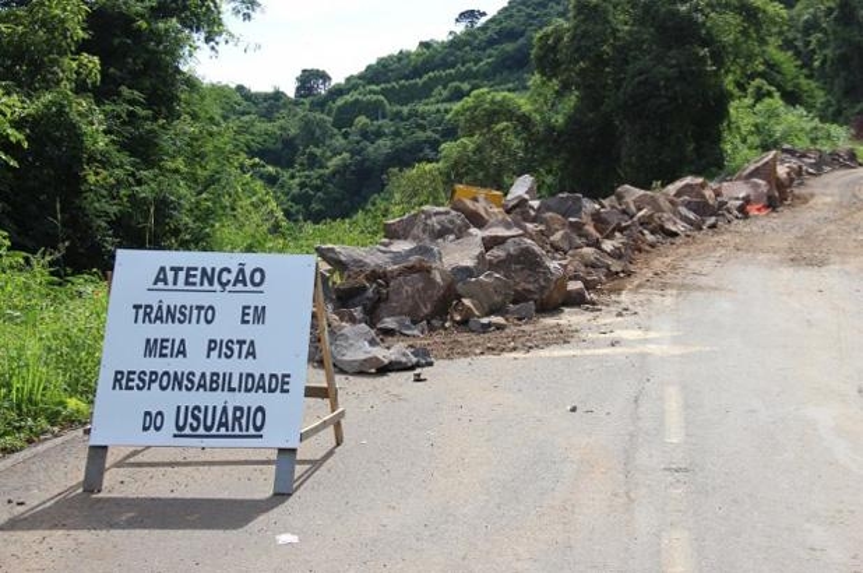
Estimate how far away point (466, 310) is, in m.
11.242
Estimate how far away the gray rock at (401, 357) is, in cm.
922.7
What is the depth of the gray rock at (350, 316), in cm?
1080.5
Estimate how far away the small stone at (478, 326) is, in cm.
1096.9
